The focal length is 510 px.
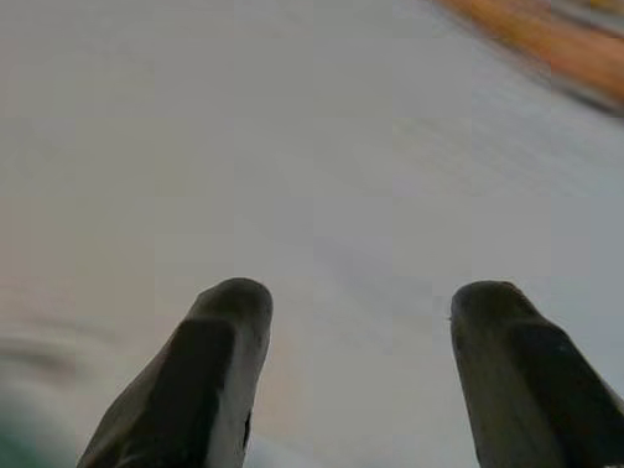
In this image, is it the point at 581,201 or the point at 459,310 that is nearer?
the point at 459,310

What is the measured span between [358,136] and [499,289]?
31.8 centimetres

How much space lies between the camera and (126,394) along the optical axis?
0.068m

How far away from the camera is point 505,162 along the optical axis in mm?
395

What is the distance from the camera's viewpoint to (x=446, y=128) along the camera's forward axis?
1.391 feet

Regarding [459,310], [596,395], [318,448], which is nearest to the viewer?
[596,395]

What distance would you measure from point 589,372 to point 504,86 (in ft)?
1.534

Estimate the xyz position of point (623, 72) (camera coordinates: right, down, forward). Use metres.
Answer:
(0.286, -0.148, 0.468)

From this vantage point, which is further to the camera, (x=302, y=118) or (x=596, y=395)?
(x=302, y=118)

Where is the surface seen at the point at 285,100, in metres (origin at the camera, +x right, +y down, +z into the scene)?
(-0.022, -0.111, 0.434)

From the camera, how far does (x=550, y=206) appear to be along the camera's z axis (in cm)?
36.1

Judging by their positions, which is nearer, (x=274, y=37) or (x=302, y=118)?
(x=302, y=118)

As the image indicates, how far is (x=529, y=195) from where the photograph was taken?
36.9 centimetres

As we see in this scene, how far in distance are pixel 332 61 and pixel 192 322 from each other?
1.496 feet

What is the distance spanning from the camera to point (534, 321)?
8.1 cm

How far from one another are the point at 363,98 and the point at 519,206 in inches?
6.61

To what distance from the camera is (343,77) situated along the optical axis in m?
0.474

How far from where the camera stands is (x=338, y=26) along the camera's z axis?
55.7 cm

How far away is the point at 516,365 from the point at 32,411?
21.9 centimetres

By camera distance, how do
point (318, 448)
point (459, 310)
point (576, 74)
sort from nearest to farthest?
point (459, 310) → point (318, 448) → point (576, 74)

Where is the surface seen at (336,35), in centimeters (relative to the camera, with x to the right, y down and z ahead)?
(2.6, -20.7, 54.0)

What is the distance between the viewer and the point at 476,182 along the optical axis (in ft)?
1.228
